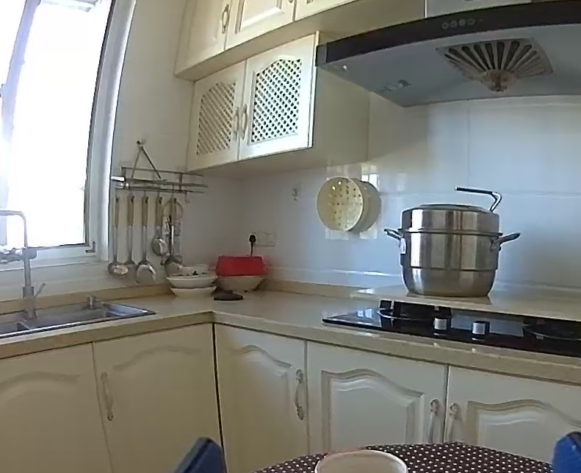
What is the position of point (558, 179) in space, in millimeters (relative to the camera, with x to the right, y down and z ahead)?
(828, -213, 1246)

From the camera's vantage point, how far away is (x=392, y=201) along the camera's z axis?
1.682m

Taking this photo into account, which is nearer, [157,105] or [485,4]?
[485,4]

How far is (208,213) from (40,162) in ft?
2.776

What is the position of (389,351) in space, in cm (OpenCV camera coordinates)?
(22.9, 26.6, 101.0)

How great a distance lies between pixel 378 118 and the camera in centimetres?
173.5

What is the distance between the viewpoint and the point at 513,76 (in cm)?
116.6

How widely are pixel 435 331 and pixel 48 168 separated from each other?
1.614m

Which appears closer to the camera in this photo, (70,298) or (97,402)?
(97,402)

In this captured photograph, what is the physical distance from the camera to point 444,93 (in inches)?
57.51

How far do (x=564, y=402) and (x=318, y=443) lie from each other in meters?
0.694

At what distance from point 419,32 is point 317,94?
542 mm

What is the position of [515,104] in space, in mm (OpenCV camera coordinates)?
(727, -478, 1354)

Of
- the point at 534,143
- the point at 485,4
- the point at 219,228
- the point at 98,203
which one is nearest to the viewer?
the point at 485,4

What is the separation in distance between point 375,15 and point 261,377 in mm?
1216

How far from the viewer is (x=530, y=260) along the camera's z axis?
130.5cm

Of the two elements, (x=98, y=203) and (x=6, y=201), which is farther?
(x=98, y=203)

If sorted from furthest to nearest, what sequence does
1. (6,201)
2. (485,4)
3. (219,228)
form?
(219,228) > (6,201) > (485,4)

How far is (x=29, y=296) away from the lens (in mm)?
1409

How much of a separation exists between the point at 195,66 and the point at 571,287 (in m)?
1.737

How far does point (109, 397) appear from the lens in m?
1.170

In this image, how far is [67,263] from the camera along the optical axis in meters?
1.670

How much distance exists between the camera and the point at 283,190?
2.085 m
